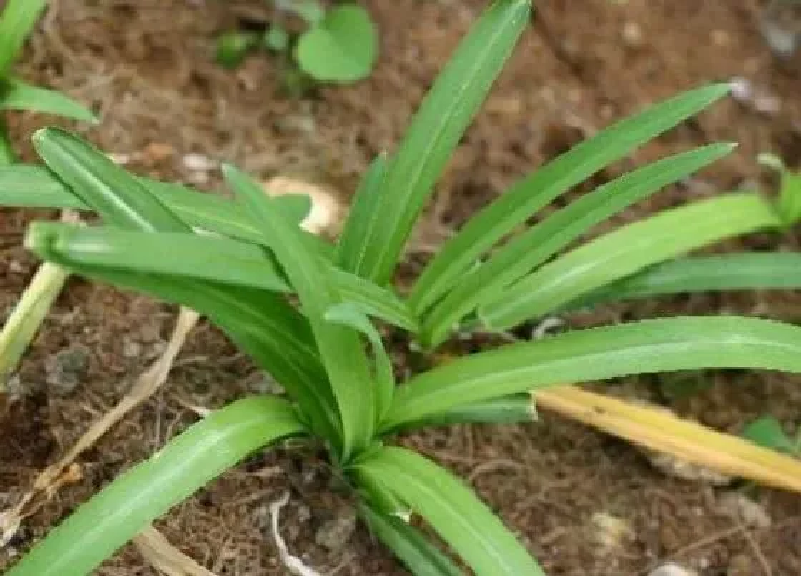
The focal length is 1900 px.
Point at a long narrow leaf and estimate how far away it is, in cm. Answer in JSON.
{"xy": [206, 262], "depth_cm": 69.9}
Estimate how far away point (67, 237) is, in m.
0.667
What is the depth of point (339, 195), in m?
0.926
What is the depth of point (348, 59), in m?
0.935
